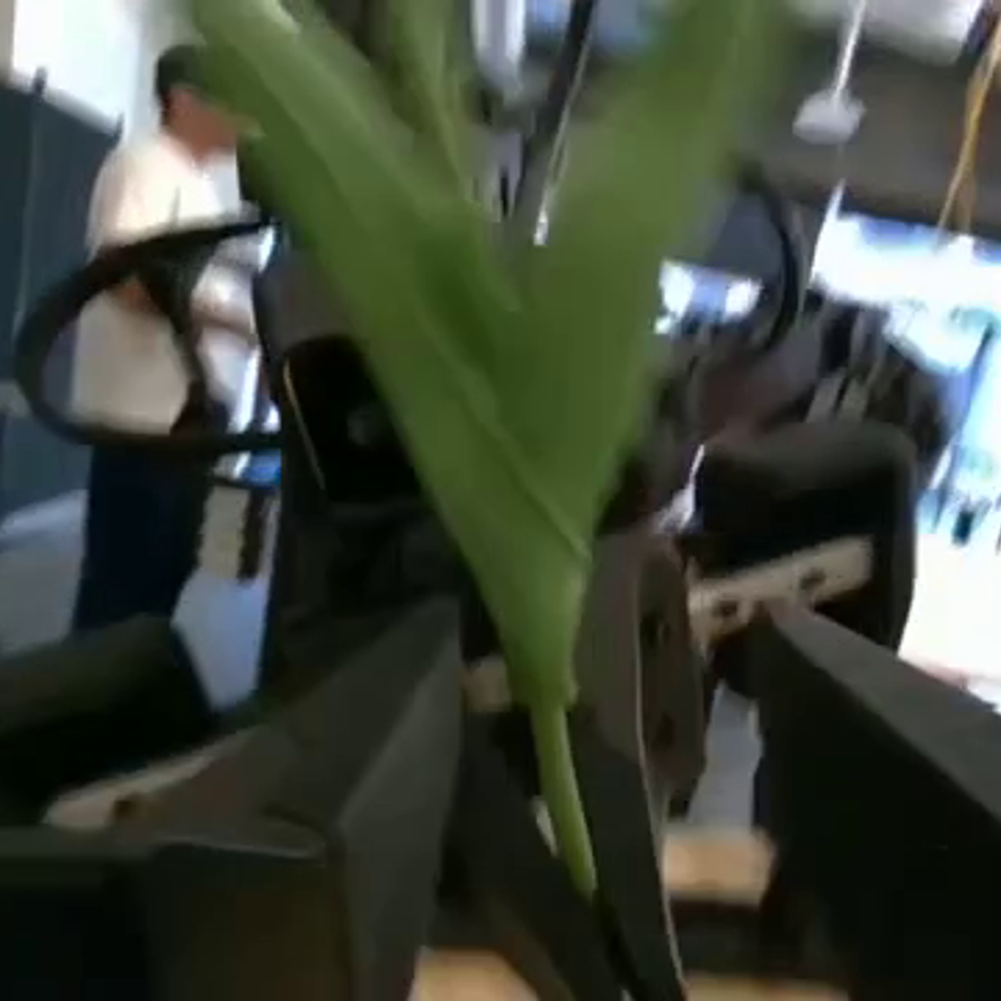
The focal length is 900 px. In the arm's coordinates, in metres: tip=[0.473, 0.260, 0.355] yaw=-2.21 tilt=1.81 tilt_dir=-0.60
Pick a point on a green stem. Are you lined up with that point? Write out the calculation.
Green stem: at (557, 791)
Going straight down, the gripper lands at: (570, 947)
Gap right in the picture ≈ -0.004 m
Gap up in the picture ≈ 0.009 m
Picture right, in the arm's axes = (cos(yaw), sin(yaw)) = (cos(-2.21), sin(-2.21)) = (-0.597, -0.803)
Picture up, in the arm's axes = (-sin(yaw), cos(yaw)) = (0.803, -0.597)
Move = gap right * picture right + gap up * picture up = -0.004 * (-0.597, -0.803) + 0.009 * (0.803, -0.597) = (0.010, -0.002) m
Target = tip + move = (0.473, 0.260) + (0.010, -0.002) = (0.483, 0.258) m
Distance to move = sqrt(0.010^2 + (-0.002)^2) = 0.010 m
Lined up (within 0.02 m)? 0.010 < 0.02, so yes
